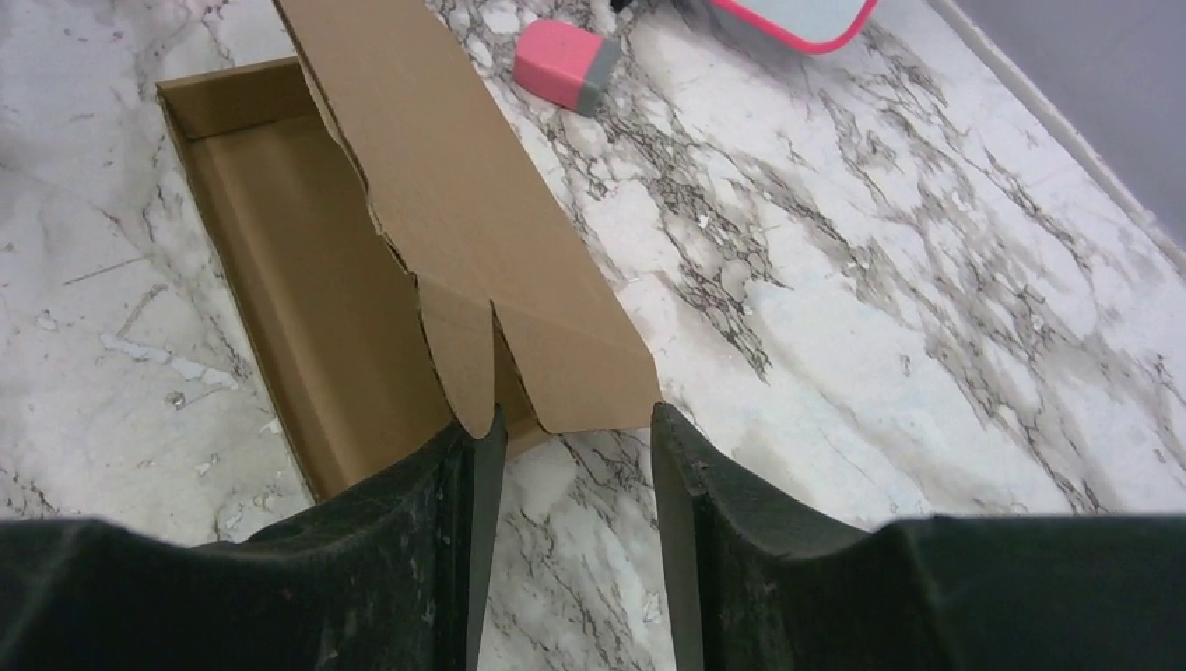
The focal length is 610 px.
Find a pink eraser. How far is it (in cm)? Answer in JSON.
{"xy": [565, 59], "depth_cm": 32.2}
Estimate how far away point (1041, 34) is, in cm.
45.2
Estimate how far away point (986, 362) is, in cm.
32.3
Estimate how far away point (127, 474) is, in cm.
21.2
